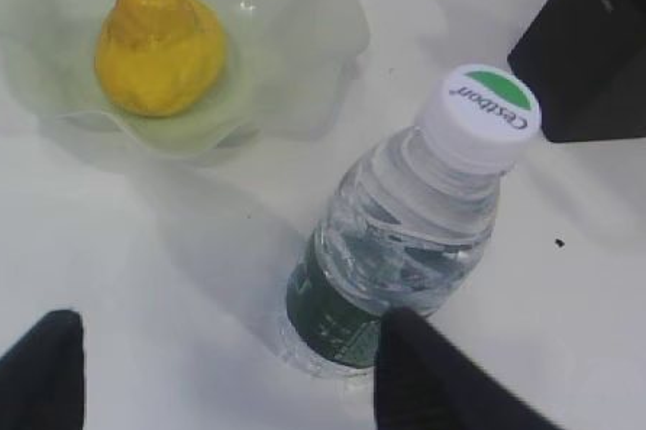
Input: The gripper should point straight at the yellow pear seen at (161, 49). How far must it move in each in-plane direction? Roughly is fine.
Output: 0.03m to the left, then 0.00m up
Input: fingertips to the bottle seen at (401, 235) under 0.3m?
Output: Yes
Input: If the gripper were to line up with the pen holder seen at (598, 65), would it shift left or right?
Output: Right
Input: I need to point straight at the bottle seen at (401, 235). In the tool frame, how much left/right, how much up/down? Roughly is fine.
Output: 0.06m to the right, then 0.03m down
